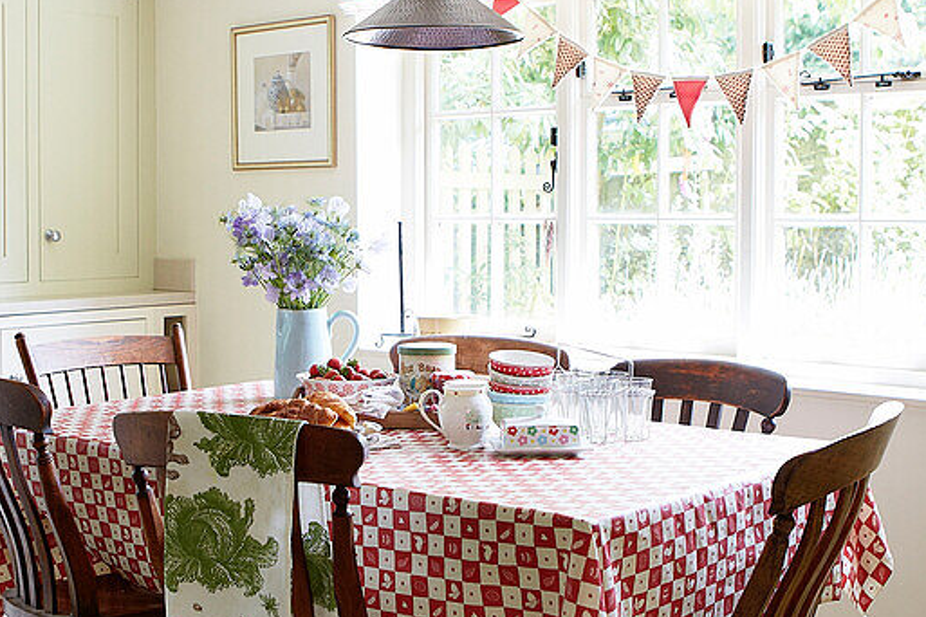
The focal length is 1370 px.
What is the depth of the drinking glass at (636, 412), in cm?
256.8
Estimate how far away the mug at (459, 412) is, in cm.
252.9
